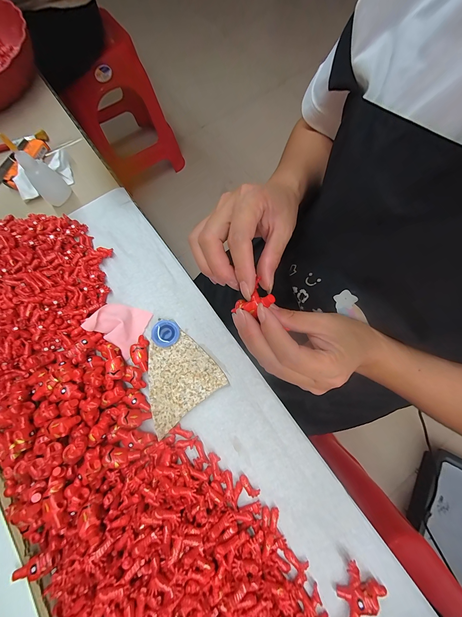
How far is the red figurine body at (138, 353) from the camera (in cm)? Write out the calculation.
Edge pixels: (143, 335), (142, 371)
Real span ~ 3.8 cm
Span in pixels = sqrt((143 - 142)**2 + (371 - 335)**2) = 36 px
Focal length ~ 240 px
Distance from the camera = focal length * real span / span in pixels = 240 * 3.8 / 36 = 25.3 cm
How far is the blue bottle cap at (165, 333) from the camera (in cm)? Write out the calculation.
Edge pixels: (151, 333), (180, 333)
Real span ~ 3.2 cm
Span in pixels = 180 - 151 = 29 px
Distance from the camera = focal length * real span / span in pixels = 240 * 3.2 / 29 = 26.5 cm
